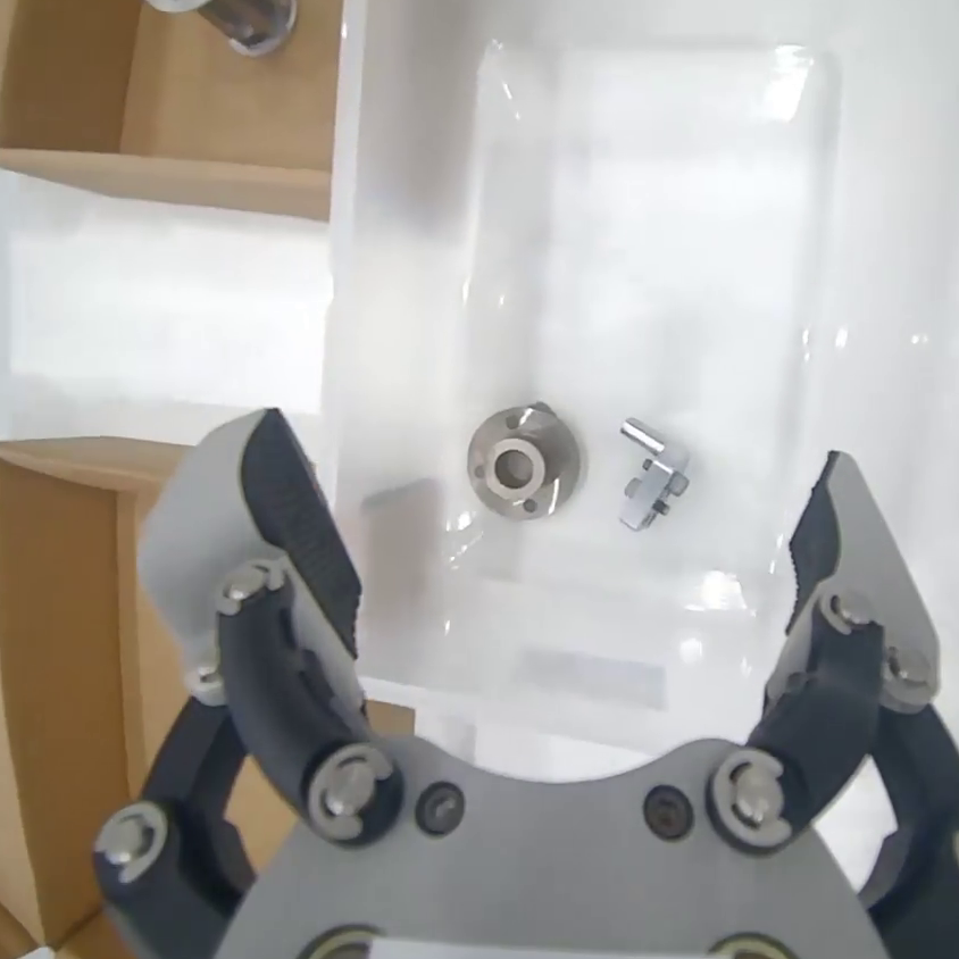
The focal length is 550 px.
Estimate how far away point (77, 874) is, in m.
0.313
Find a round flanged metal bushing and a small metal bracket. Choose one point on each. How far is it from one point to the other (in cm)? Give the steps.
Round flanged metal bushing: at (527, 463), depth: about 25.6 cm
Small metal bracket: at (653, 486), depth: about 24.9 cm
Difference in the image plane: about 5.9 cm
Depth difference = 25.6 - 24.9 = 0.7 cm
Total distance = sqrt(difference in the image plane^2 + depth difference^2) = sqrt(5.9^2 + 0.7^2) = 5.9 cm
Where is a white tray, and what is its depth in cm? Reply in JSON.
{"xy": [400, 55], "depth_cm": 20.1}
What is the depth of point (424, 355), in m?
0.260
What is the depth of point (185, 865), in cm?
6.4
